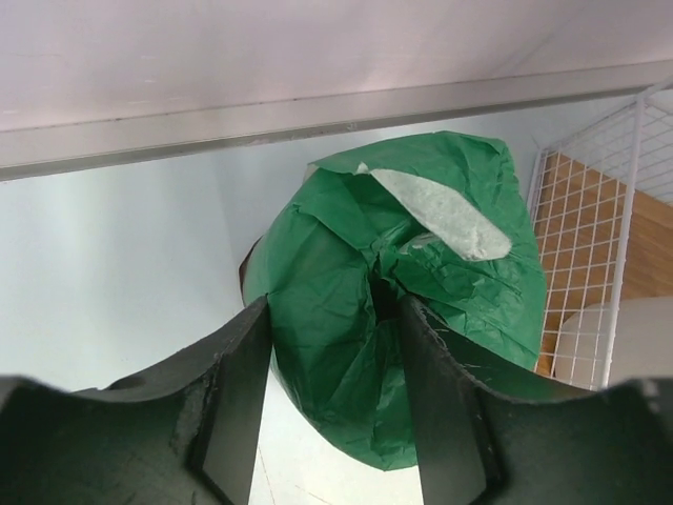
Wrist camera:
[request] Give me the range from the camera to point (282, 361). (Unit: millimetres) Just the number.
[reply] 133
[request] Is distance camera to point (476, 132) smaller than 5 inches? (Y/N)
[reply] N
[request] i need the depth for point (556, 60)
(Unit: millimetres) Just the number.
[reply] 314
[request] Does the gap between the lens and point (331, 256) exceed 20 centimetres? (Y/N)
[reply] N
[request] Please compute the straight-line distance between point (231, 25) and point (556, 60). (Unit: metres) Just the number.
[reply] 0.256
